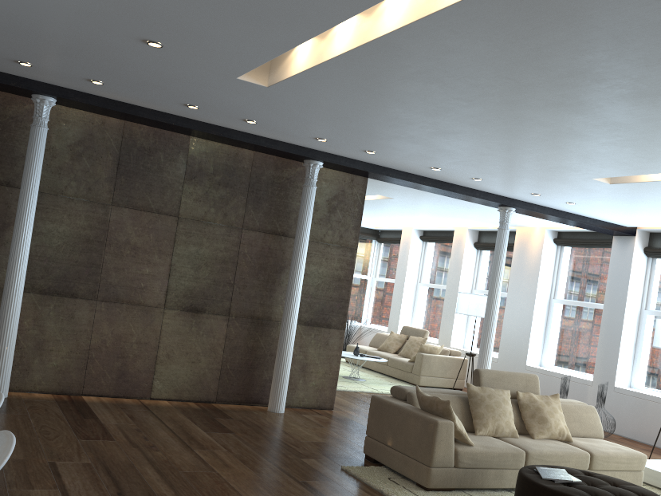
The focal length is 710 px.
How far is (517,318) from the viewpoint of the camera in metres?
12.3

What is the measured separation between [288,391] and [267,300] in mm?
1126

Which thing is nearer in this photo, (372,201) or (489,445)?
(489,445)

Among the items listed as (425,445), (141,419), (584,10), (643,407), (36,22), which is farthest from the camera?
(643,407)

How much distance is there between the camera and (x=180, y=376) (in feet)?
25.3

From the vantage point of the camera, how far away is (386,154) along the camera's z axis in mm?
7630

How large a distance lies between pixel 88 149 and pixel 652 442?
26.8 feet

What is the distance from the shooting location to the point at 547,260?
39.7 ft

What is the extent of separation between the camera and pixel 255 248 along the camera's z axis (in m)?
8.10

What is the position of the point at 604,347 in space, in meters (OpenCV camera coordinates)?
(4.10, 1.49, 10.63)

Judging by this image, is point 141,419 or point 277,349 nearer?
point 141,419

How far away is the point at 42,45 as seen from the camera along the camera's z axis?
537 centimetres

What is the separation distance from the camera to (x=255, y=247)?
810cm

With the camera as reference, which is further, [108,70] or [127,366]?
[127,366]

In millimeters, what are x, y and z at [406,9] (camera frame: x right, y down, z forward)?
(417, -1312, 3951)

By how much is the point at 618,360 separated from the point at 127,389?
7.01 meters

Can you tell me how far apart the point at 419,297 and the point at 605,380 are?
5451 mm

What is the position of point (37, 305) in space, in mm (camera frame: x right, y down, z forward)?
(-2934, 571, 7006)

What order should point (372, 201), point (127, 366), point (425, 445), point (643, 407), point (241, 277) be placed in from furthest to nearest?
point (372, 201), point (643, 407), point (241, 277), point (127, 366), point (425, 445)

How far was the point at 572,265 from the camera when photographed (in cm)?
1192

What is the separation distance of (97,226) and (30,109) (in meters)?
1.30

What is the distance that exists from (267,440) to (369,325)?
416 inches

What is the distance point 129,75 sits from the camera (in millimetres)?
5874
